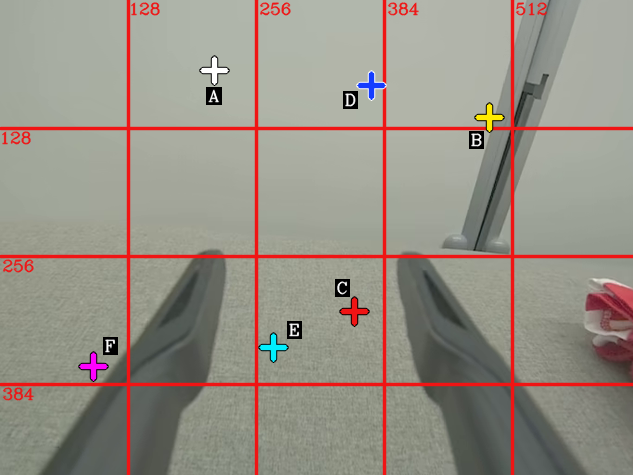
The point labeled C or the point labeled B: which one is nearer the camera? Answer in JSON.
{"estimate": "point labeled C"}
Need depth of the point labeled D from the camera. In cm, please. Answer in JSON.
{"estimate_cm": 64.3}
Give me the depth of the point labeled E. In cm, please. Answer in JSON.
{"estimate_cm": 28.7}
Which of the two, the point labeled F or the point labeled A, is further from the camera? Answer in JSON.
{"estimate": "point labeled A"}
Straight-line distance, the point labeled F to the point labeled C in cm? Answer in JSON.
{"estimate_cm": 17.0}
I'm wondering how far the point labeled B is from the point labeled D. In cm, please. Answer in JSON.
{"estimate_cm": 18.1}
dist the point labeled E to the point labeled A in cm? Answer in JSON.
{"estimate_cm": 48.3}
